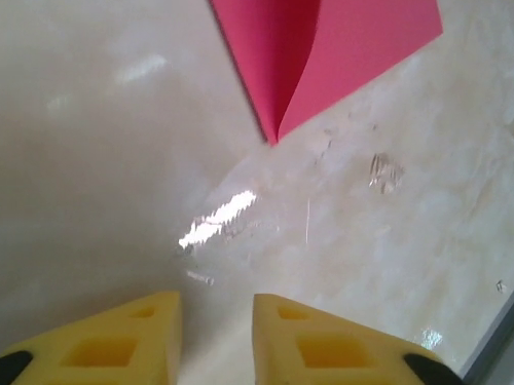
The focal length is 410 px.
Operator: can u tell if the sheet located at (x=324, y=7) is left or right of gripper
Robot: Right.
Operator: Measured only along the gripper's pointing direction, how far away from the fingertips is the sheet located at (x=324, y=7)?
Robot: Approximately 6.2 centimetres.
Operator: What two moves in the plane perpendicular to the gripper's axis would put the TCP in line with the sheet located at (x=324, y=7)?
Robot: 3.2 centimetres to the right, 6.1 centimetres up.
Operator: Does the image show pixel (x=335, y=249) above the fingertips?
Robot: Yes.
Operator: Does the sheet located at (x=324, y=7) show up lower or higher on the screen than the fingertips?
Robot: Higher.
